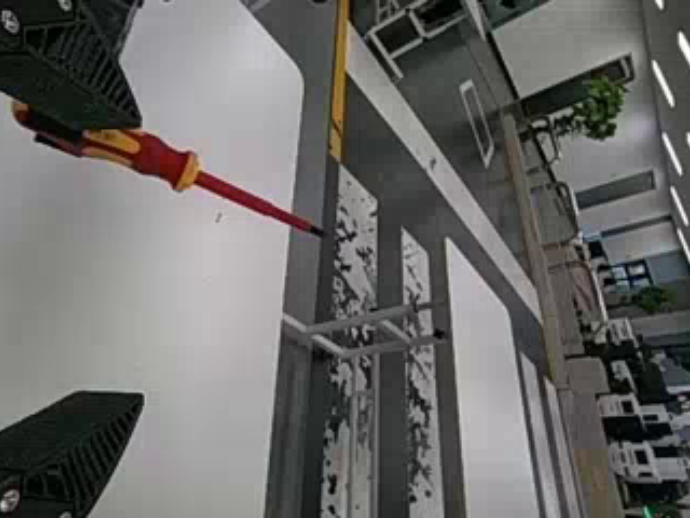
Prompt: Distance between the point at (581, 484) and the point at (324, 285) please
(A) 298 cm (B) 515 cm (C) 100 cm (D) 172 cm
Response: (B)

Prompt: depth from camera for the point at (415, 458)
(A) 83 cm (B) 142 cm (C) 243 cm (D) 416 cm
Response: (C)

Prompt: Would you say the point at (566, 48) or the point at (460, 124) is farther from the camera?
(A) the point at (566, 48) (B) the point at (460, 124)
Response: (A)

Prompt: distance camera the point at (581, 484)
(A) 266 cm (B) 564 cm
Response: (B)

